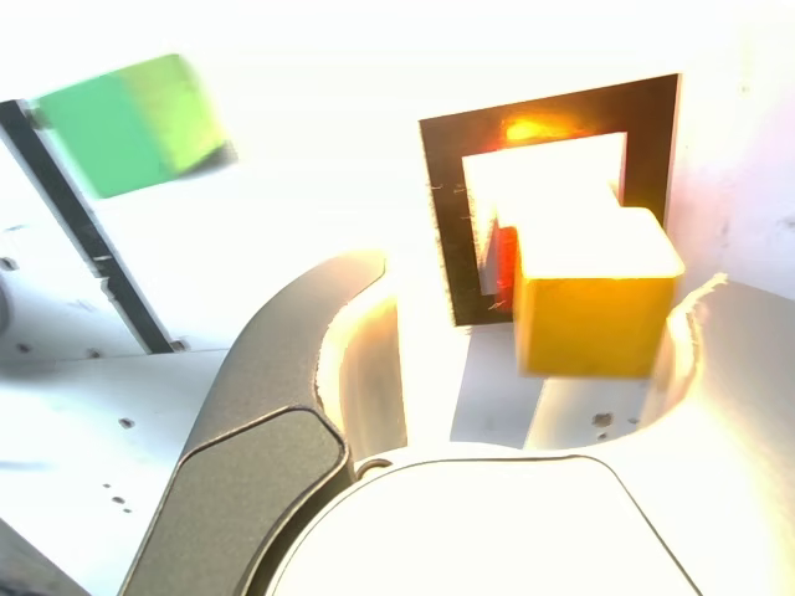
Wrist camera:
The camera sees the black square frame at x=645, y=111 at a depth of 18.0 centimetres.
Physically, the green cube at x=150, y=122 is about 5.6 centimetres in length.
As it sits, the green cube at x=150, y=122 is 4.1 centimetres tall.
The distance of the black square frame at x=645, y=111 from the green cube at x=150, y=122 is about 18.1 centimetres.
